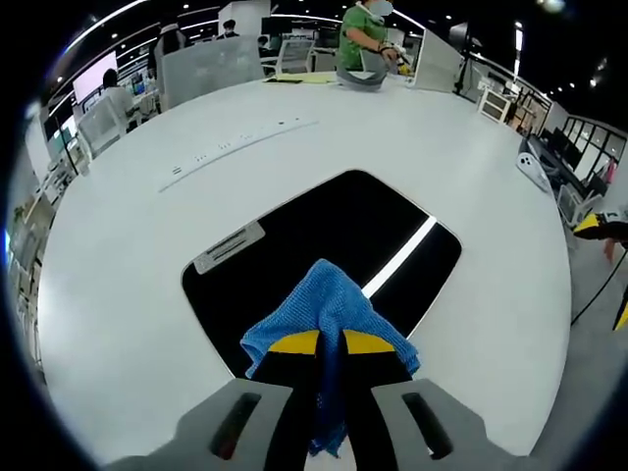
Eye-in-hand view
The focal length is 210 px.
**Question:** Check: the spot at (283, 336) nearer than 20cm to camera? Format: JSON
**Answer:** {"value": true}

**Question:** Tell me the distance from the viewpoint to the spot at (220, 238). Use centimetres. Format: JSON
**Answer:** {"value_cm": 18.1}

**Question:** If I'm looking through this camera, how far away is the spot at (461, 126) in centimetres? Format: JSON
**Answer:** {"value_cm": 48.5}

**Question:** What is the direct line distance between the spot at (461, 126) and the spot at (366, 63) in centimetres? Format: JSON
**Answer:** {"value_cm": 98.7}

